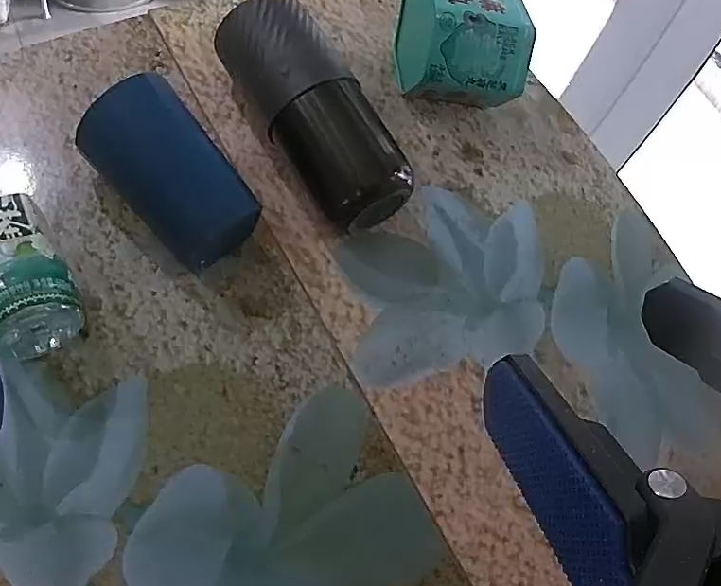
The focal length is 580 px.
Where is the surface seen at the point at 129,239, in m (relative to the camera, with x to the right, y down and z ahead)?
(-0.144, -0.032, 0.343)

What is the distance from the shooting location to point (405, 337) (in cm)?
36.7

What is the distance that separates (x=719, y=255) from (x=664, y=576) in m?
2.100

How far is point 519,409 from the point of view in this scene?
0.350 feet

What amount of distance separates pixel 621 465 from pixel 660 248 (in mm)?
451

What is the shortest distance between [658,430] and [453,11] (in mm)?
343

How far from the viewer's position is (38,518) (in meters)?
0.260

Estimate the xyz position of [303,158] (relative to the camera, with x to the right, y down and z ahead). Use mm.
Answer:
(-35, -82, 349)

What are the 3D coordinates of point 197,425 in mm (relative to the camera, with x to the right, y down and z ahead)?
(-87, 75, 308)

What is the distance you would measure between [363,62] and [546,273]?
9.05 inches

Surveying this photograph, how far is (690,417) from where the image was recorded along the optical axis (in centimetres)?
40.2

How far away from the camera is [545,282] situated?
417mm

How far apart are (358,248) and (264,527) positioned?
18.7 centimetres

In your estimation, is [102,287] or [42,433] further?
[102,287]

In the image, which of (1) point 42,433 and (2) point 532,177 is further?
(2) point 532,177

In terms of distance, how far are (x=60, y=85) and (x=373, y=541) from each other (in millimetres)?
384

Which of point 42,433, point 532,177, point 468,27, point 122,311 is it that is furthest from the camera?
point 532,177

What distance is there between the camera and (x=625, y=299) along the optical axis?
1.419ft

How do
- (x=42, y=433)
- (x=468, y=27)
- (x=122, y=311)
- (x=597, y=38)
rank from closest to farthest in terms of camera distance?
1. (x=42, y=433)
2. (x=122, y=311)
3. (x=468, y=27)
4. (x=597, y=38)

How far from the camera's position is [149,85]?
308 mm

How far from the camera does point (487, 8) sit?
15.49 inches

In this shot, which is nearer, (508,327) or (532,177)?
(508,327)

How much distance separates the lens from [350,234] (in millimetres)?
388
